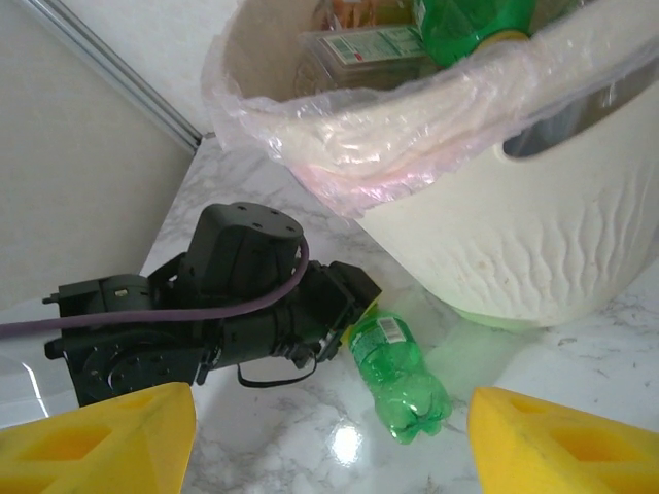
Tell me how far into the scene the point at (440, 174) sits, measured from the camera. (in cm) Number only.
16.3
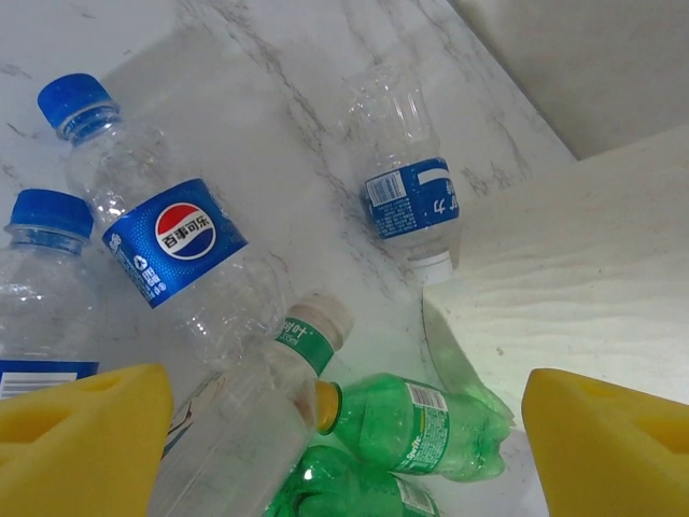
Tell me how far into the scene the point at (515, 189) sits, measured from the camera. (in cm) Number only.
34.6
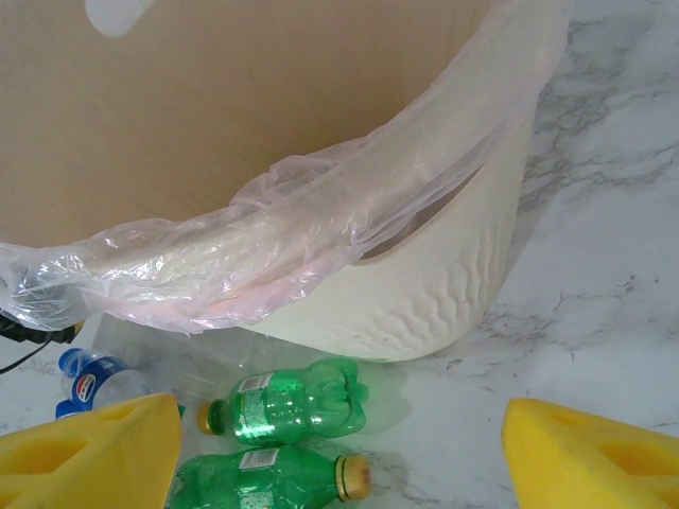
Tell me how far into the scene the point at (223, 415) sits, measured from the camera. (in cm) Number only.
37.5
